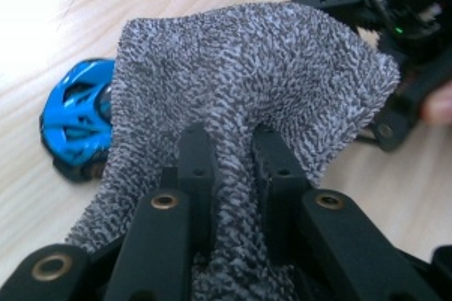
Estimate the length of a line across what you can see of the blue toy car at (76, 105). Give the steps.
Actual size ≈ 6.8 cm
Edges: (73, 181), (78, 64)
Apparent size = √((78 - 73)² + (181 - 64)²) = 117 px
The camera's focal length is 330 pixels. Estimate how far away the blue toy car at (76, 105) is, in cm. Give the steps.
Depth = focal length × actual size / apparent size = 330 × 6.8 / 117 = 19.2 cm
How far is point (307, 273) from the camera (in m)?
0.069
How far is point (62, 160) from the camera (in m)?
0.166
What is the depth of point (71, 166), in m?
0.166
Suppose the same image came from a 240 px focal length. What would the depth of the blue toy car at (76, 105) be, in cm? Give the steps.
Depth = focal length × actual size / apparent size = 240 × 6.8 / 117 = 13.9 cm
